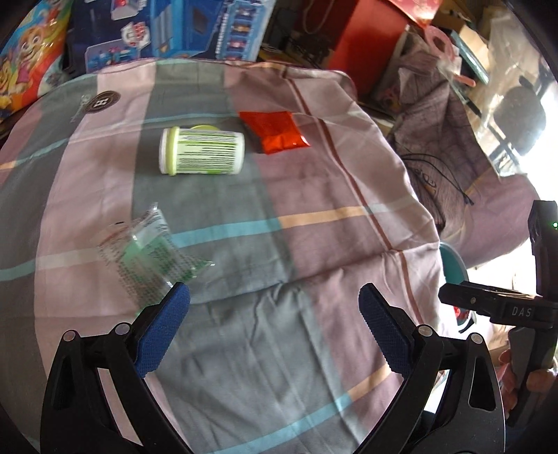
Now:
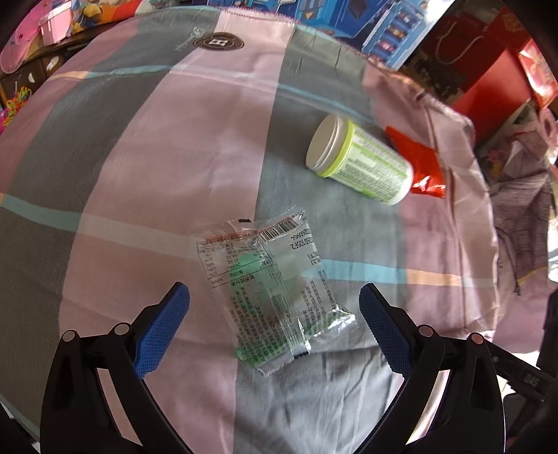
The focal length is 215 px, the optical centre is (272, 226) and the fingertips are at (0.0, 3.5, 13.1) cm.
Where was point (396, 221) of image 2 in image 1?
[256, 183]
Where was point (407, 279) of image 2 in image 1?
[281, 224]
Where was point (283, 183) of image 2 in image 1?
[148, 191]
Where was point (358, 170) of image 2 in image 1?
[189, 158]
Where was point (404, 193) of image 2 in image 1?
[241, 158]
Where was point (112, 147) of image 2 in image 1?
[44, 210]
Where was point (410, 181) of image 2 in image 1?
[241, 146]
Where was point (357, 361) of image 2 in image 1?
[241, 304]
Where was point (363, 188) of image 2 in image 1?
[206, 169]
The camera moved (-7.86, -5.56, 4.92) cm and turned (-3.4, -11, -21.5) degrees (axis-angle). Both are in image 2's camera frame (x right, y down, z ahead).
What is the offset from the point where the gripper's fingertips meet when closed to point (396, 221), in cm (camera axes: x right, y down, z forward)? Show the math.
Match in image 1: (256, 183)
Lens distortion: too large to triangulate
Depth by eye: about 19.9 cm
Right of the camera: about 13.0 cm
Down from the camera: about -0.5 cm
Offset = (right, down, depth) - fingertips = (13.0, -0.5, 19.9) - (0.0, 3.5, 13.1) = (13.0, -4.0, 6.8) cm
Is that point where the fingertips would close? no
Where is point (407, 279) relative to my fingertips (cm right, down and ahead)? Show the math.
Match in image 1: (281, 224)
Lens distortion: too large to triangulate
Depth by eye: about 17.9 cm
Right of the camera: about 13.4 cm
Down from the camera: about 5.2 cm
Offset = (right, down, depth) - fingertips = (13.4, 5.2, 17.9) - (0.0, 3.5, 13.1) = (13.4, 1.7, 4.8) cm
Is that point where the fingertips would close? no
